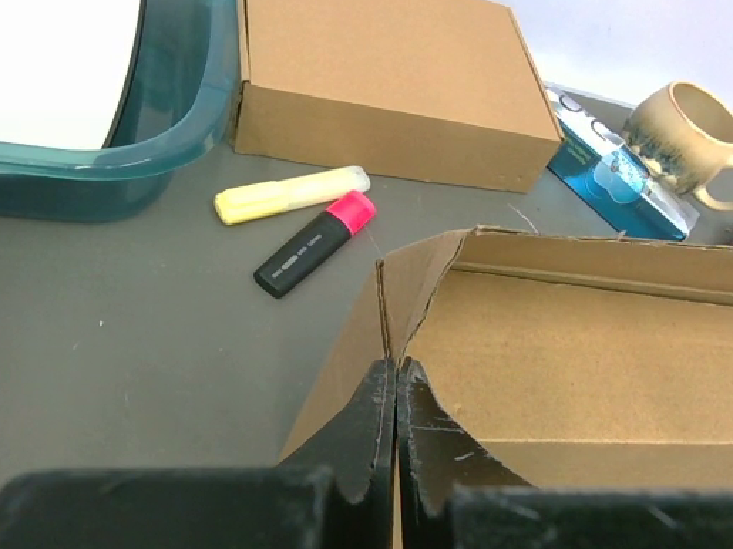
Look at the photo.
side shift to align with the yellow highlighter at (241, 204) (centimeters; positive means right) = -10.4
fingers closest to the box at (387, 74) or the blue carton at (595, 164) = box
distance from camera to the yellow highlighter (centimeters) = 36.9
